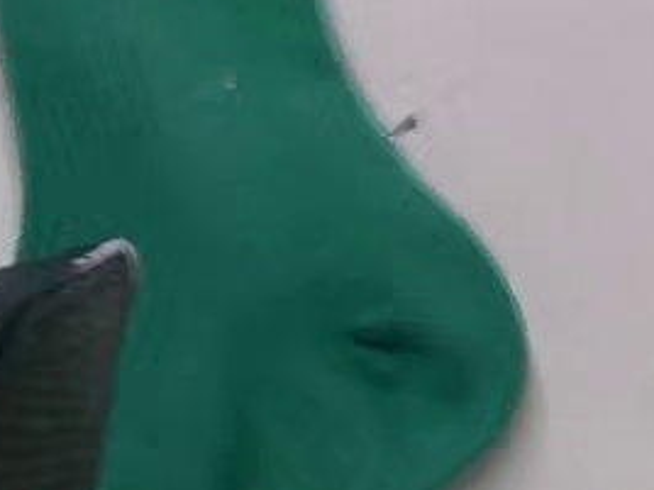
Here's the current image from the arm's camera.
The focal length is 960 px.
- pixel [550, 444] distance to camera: 16.3 centimetres
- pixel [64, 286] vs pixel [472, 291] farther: pixel [472, 291]
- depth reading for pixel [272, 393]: 17.2 centimetres
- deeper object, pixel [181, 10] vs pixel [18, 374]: pixel [181, 10]
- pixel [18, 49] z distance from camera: 21.2 centimetres
